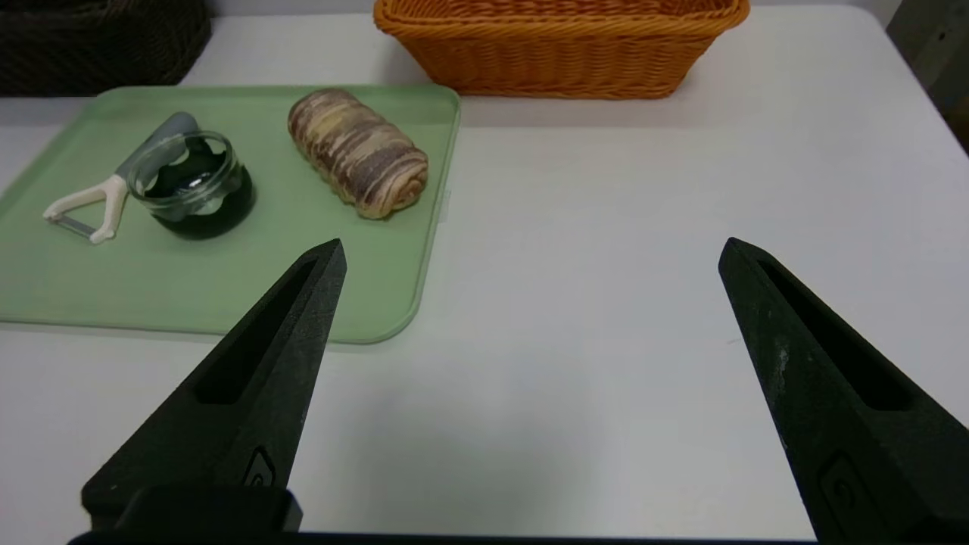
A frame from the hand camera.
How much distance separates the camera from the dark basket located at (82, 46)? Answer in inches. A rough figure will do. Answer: 18 inches.
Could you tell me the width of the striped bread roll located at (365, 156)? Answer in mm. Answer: 65 millimeters.
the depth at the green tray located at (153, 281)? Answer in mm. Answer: 360 millimeters.
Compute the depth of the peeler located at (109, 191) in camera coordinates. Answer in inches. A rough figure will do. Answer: 16 inches.
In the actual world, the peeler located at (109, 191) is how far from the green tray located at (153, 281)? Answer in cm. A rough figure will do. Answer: 11 centimeters.
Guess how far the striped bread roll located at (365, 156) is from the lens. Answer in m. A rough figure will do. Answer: 0.36 meters.
